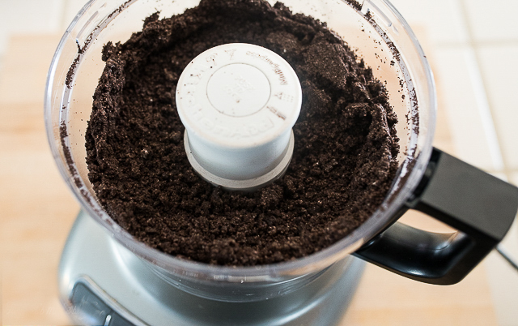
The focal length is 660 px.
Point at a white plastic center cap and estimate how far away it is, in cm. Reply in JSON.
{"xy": [239, 114], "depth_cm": 28.7}
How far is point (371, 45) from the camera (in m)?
0.338
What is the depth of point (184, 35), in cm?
33.1
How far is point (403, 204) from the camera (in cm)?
27.4
